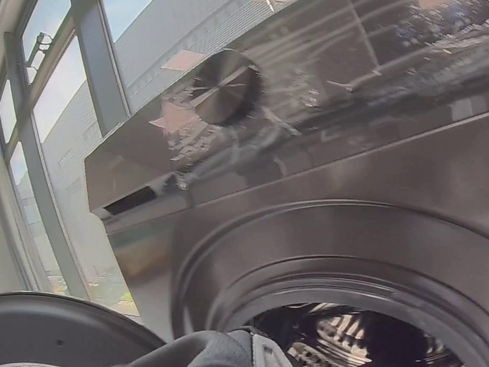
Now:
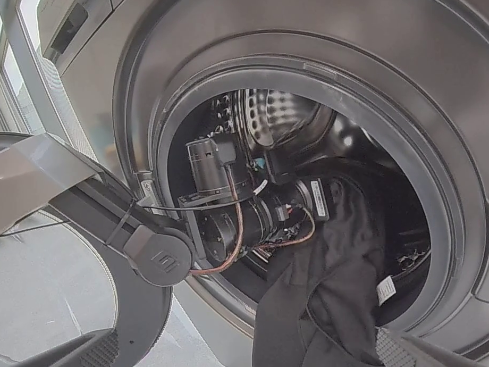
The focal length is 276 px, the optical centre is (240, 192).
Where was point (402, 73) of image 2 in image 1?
[466, 296]
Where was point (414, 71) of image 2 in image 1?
[476, 294]
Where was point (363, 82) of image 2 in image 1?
[436, 303]
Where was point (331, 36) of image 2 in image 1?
[413, 269]
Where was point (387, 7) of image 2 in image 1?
[461, 253]
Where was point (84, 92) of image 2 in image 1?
[136, 258]
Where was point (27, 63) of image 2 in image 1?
[35, 167]
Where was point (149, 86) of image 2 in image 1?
[219, 276]
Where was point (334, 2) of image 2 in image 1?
[419, 246]
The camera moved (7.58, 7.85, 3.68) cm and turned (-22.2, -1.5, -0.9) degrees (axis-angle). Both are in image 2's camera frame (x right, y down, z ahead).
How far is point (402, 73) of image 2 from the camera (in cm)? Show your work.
In image 1: (466, 296)
Lens distortion: too large to triangulate
Estimated depth ≈ 13.2 cm
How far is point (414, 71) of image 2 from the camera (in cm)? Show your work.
In image 1: (476, 294)
Lens distortion: too large to triangulate
Estimated depth ≈ 12.7 cm
